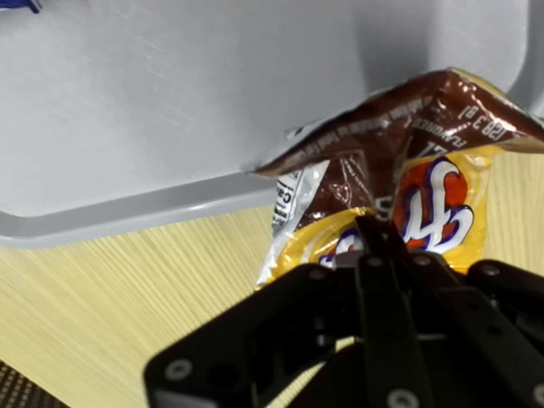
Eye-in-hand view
Q1. i need the depth for point (288, 106)
Reply in plain English.
A1. From the viewpoint of this photo, point (288, 106) is 9.5 inches away.

Q2. Depth check: which is nearer the camera, point (48, 113) or point (183, 357)? Reply in plain English.
A2. Between point (48, 113) and point (183, 357), the lens is nearest to point (183, 357).

Q3. How far do you reckon point (288, 106) is from point (79, 41)? Reply in plain English.
A3. The distance separating point (288, 106) and point (79, 41) is roughly 4.7 inches.

Q4. Find the depth of point (92, 153). Reply in plain English.
A4. Point (92, 153) sits 11.1 inches from the camera.

Q5. distance camera point (79, 41)
Reply in plain English.
A5. Seen from the camera, point (79, 41) lies at a depth of 9.1 inches.

